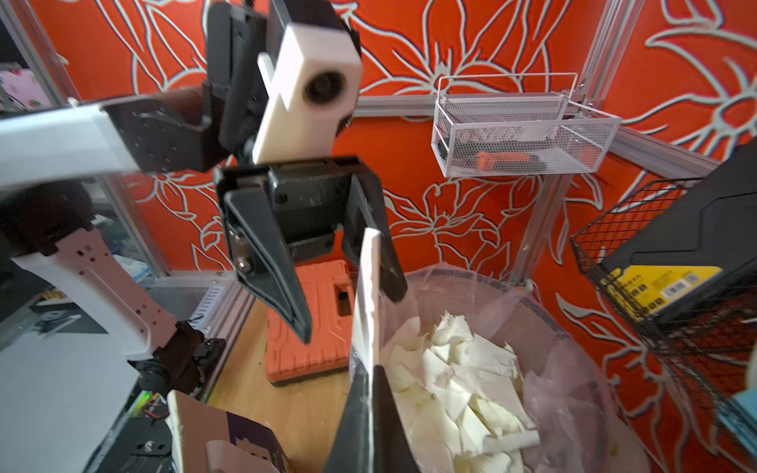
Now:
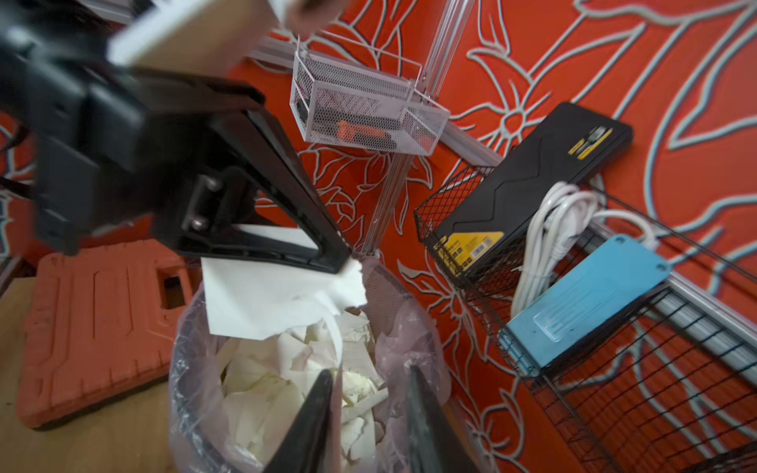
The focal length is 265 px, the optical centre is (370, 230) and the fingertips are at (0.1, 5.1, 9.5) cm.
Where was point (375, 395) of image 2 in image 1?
[523, 435]
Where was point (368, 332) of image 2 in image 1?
[515, 368]
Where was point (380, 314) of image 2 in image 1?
[529, 351]
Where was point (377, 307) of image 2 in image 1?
[526, 343]
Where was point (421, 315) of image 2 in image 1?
[582, 360]
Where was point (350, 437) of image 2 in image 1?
[494, 469]
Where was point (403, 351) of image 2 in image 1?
[558, 395]
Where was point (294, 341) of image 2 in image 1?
[437, 359]
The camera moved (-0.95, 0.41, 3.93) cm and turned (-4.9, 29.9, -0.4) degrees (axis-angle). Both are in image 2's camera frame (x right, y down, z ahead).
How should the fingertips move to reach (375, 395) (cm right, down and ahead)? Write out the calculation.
Match in image 1: (523, 435)
Lens distortion: small, but non-square pixels can throw off triangulation
Depth by eye ≈ 27.1 cm
Right of the camera ≈ 0.5 cm
Down from the camera ≈ 15.8 cm
Offset = (right, down, depth) − fingertips = (0.5, 15.8, 27.1) − (0.1, 5.1, 9.5) = (0.4, 10.7, 17.6) cm
Between the fingers? no
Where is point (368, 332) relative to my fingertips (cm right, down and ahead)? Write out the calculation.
Match in image 1: (515, 368)
Lens distortion: small
With the camera's turn undone = (515, 368) rotated by (4.9, -29.9, 0.4) degrees = (361, 326)
Parallax in x = 361 − 368 = -7 px, too small to triangulate
Depth by eye ≈ 34.5 cm
Right of the camera ≈ -0.2 cm
Down from the camera ≈ 12.4 cm
Offset = (right, down, depth) − fingertips = (-0.2, 12.4, 34.5) − (0.1, 5.1, 9.5) = (-0.3, 7.3, 25.0) cm
Between the fingers? no
